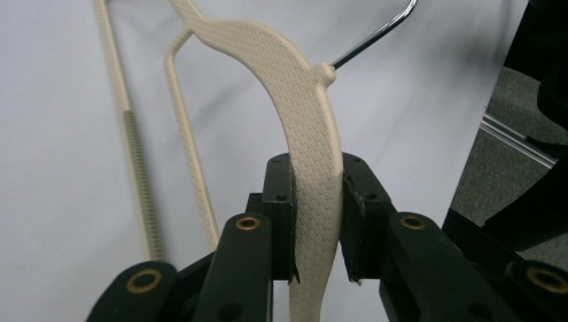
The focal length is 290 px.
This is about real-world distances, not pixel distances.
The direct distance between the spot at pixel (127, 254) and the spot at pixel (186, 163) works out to 5.8 cm.
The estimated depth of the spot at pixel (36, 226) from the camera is 14.8 cm.
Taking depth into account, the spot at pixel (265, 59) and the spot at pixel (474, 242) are 35.2 cm apart.
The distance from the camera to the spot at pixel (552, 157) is 87.7 cm.
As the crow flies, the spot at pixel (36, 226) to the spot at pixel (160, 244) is 6.3 cm.
